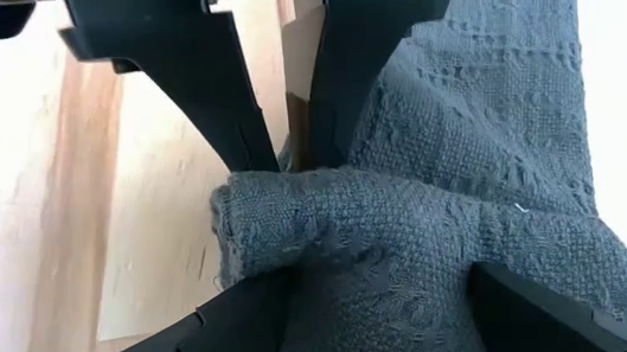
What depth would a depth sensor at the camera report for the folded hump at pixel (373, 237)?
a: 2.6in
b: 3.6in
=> b
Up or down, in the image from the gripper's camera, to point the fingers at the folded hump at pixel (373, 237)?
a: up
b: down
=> a
